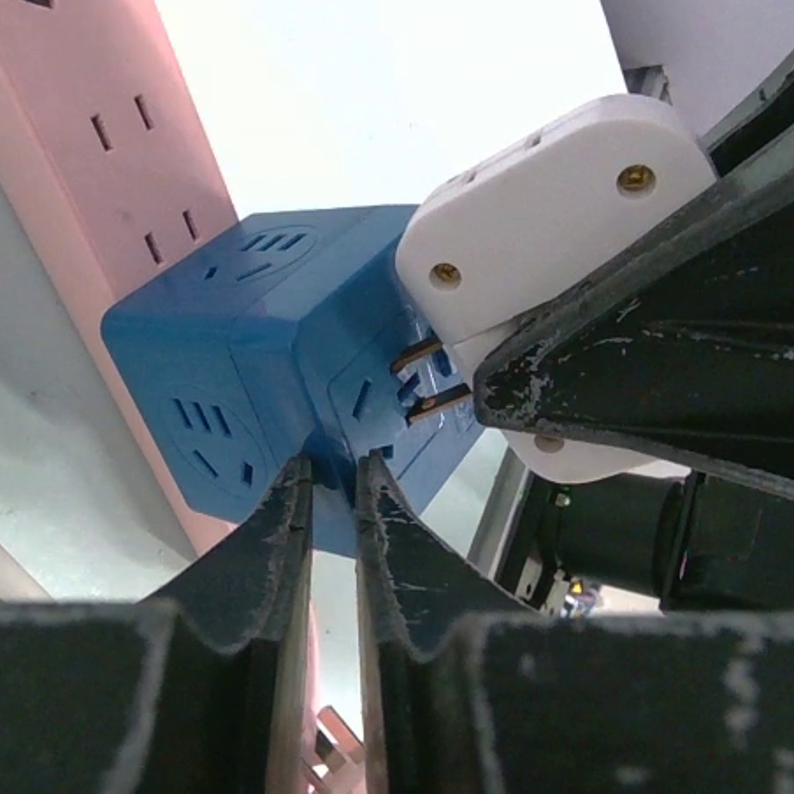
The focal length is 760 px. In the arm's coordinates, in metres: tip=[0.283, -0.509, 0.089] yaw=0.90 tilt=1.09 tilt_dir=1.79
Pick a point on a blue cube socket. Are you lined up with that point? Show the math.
Blue cube socket: pixel (257, 341)
Where the gripper would land, going straight down: (208, 446)
Error right in the picture ≈ -0.015 m, ignoring height (the point only appears right of the landing spot because of the viewpoint)
Error up in the picture ≈ 0.025 m
Picture right, in the arm's axes = (cos(yaw), sin(yaw)) = (cos(0.90), sin(0.90)) = (0.622, 0.783)
Picture up, in the arm's axes = (-sin(yaw), cos(yaw)) = (-0.783, 0.622)
Move = error right × picture right + error up × picture up = -0.015 × (0.622, 0.783) + 0.025 × (-0.783, 0.622) = (-0.029, 0.004) m
Target = tip + move = (0.283, -0.509) + (-0.029, 0.004) = (0.254, -0.505) m
Length of the move = √((-0.029)² + 0.004²) = 0.029 m
Lined up (within 0.02 m)? 0.029 ≥ 0.02, so no
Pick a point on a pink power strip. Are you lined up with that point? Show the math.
Pink power strip: pixel (34, 20)
Where the gripper would land, going straight down: (208, 446)
Error right in the picture ≈ -0.030 m
Error up in the picture ≈ 0.088 m
Picture right, in the arm's axes = (cos(yaw), sin(yaw)) = (cos(0.90), sin(0.90)) = (0.622, 0.783)
Picture up, in the arm's axes = (-sin(yaw), cos(yaw)) = (-0.783, 0.622)
Move = error right × picture right + error up × picture up = -0.030 × (0.622, 0.783) + 0.088 × (-0.783, 0.622) = (-0.088, 0.031) m
Target = tip + move = (0.283, -0.509) + (-0.088, 0.031) = (0.195, -0.478) m
Length of the move = √((-0.088)² + 0.031²) = 0.093 m
Lined up (within 0.02 m)? 0.093 ≥ 0.02, so no
